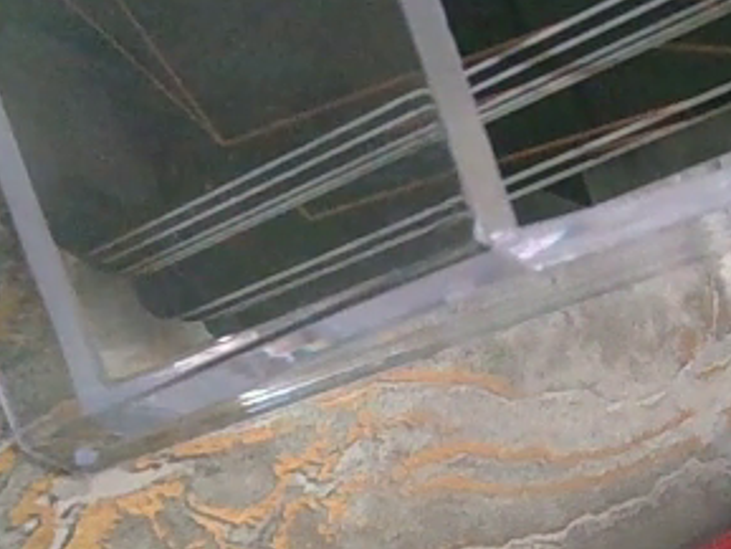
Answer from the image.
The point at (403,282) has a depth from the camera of 2.4 inches.
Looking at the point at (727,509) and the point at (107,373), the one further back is the point at (727,509).
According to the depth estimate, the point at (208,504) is 3.6 inches from the camera.
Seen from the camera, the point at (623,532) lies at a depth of 4.3 inches.
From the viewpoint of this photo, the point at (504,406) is 4.2 inches away.
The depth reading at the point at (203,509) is 3.5 inches.
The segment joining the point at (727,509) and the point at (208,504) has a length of 2.6 inches.
